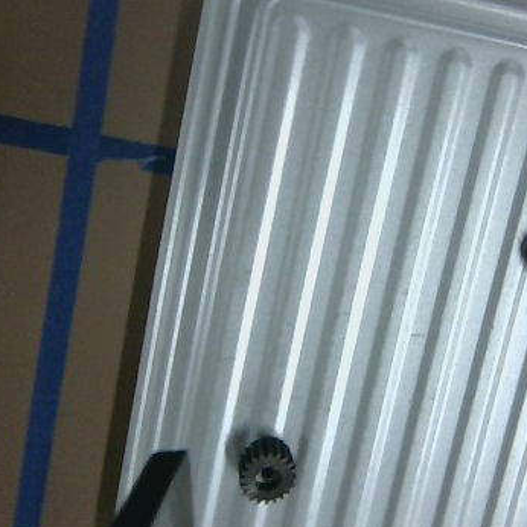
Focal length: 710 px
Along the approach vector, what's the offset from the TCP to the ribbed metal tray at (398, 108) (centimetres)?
approximately 10.5 cm
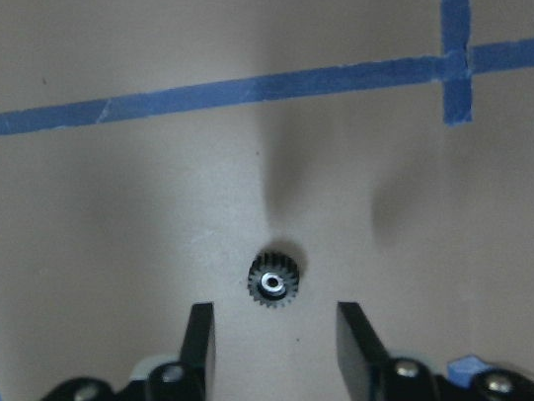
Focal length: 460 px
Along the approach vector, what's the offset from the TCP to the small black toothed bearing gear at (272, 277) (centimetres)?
approximately 3.7 cm
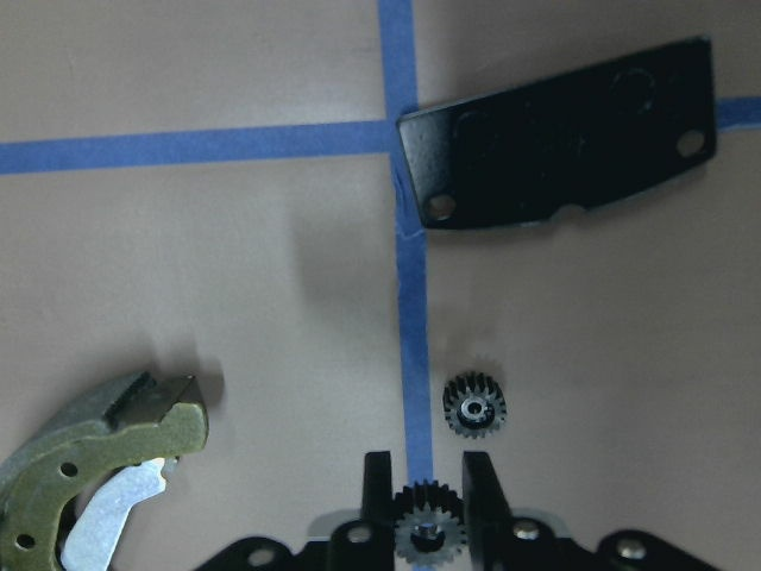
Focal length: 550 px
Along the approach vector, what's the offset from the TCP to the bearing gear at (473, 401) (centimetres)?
approximately 3.4 cm
